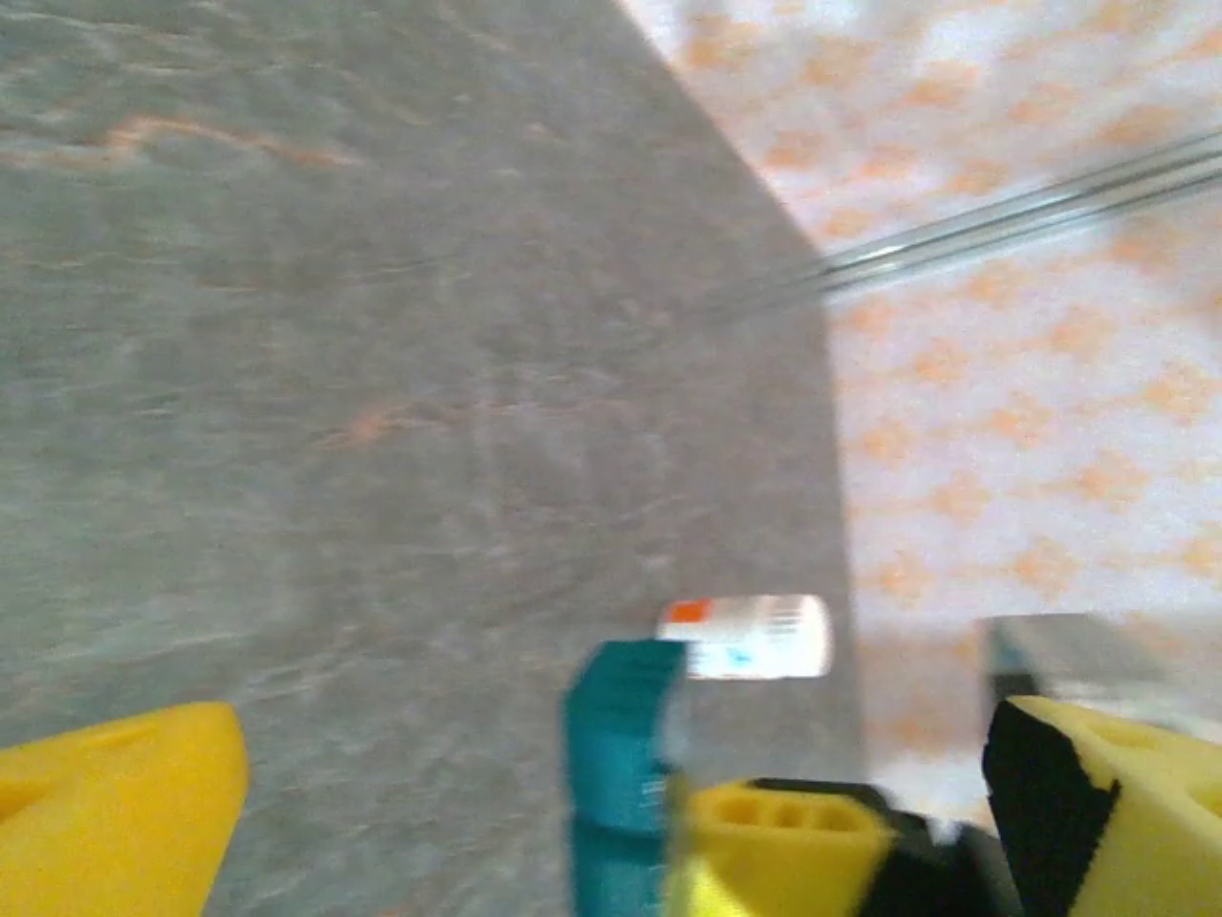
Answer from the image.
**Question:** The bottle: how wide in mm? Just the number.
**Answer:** 42

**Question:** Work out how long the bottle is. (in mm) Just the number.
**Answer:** 93

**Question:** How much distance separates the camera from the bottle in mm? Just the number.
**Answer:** 384

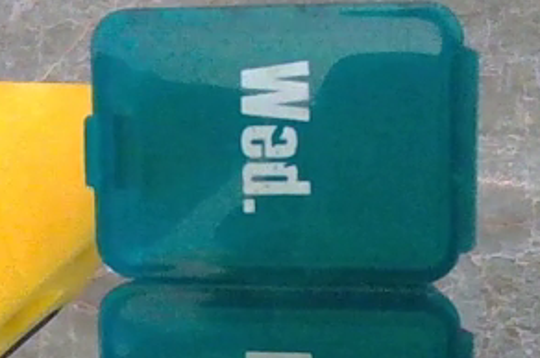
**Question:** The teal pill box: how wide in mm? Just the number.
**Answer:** 28

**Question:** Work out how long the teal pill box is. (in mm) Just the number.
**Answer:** 40

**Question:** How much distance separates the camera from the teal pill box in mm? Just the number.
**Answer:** 74

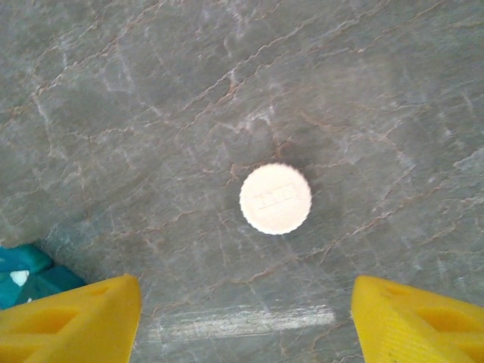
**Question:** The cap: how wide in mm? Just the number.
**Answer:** 41

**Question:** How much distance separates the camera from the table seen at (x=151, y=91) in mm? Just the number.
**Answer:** 190

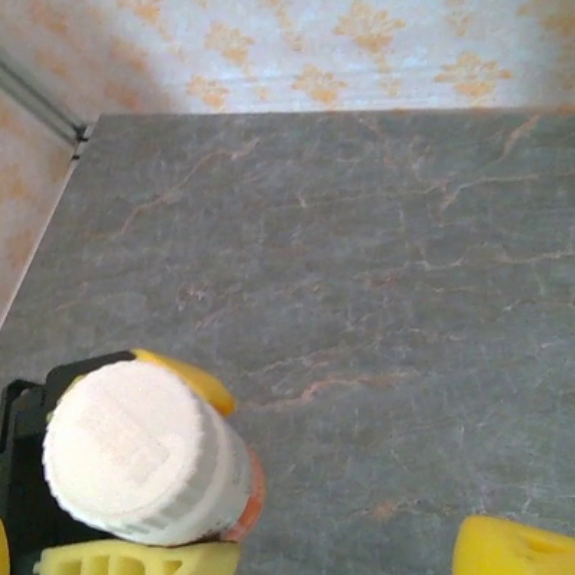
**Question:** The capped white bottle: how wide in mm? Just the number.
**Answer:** 40

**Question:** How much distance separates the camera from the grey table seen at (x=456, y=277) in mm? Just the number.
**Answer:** 449

